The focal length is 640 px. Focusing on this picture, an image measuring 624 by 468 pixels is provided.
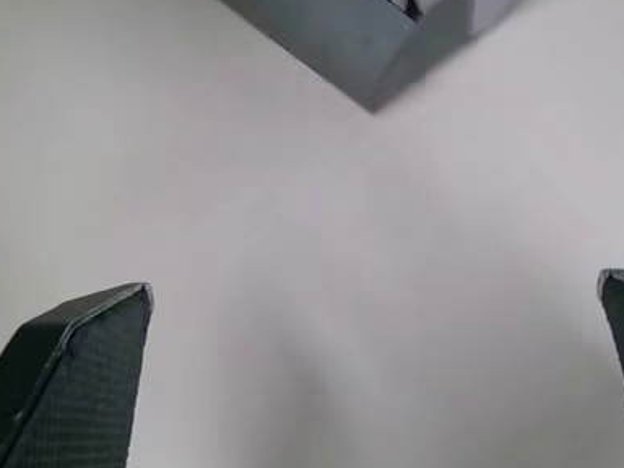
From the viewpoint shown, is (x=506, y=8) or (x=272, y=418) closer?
(x=272, y=418)

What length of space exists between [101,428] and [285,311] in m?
0.099

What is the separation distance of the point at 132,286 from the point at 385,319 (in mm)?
95

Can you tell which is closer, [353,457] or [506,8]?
[353,457]

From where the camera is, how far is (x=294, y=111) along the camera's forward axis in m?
0.220

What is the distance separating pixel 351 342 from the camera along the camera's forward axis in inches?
6.75

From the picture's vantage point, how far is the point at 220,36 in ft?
0.782

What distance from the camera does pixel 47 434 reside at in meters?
0.064

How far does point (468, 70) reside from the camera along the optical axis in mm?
240

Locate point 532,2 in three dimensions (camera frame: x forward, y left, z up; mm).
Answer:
(267, -91, 96)

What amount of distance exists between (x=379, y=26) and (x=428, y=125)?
0.125 feet

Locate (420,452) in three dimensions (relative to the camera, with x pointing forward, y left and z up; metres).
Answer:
(0.156, -0.027, -0.054)

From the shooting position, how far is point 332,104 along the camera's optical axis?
223mm

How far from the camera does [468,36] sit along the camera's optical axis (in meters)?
0.250

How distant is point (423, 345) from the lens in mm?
172

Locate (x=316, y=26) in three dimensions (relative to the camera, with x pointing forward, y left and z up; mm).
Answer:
(218, -1, 70)

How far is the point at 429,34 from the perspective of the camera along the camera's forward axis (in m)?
0.217

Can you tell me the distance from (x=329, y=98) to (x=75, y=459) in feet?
0.571

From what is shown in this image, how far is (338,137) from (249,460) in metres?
0.111
